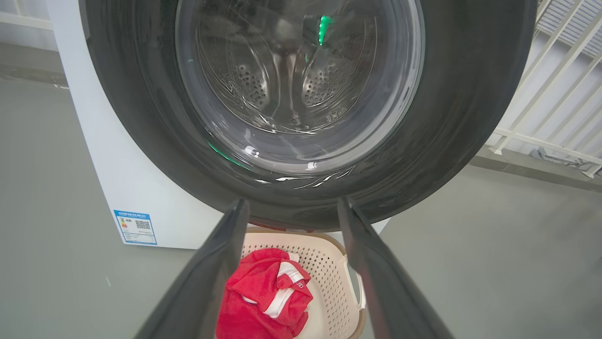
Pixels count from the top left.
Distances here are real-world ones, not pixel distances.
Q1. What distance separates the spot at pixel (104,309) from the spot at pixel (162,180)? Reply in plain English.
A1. Straight line: 10.6in.

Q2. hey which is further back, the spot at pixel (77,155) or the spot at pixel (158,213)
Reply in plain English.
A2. That would be the spot at pixel (77,155).

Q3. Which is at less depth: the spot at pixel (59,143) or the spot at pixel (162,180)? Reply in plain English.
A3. The spot at pixel (162,180) is closest.

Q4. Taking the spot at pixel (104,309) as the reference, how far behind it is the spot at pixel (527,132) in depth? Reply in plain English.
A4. 40.8in behind.

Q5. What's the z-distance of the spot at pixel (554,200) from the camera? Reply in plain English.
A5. Somewhere near 58.1in.

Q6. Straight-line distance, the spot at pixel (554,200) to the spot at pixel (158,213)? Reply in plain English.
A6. About 90.0in, straight-line.

